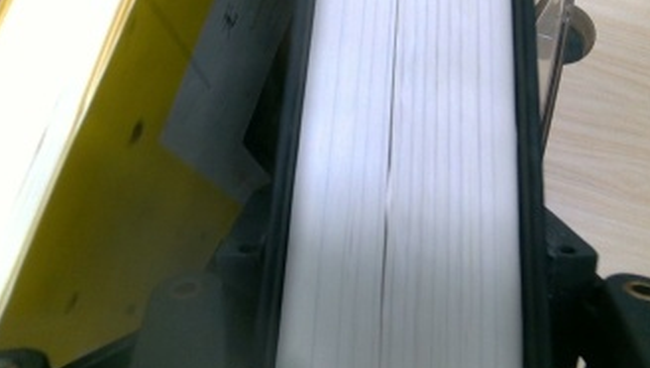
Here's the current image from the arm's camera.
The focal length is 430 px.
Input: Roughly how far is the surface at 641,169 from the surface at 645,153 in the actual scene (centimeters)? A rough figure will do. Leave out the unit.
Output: 1
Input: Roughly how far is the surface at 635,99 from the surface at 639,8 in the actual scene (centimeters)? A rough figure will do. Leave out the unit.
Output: 7
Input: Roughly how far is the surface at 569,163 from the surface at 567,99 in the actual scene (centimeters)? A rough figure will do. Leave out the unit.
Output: 4
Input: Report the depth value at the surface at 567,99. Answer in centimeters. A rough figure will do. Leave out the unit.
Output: 28
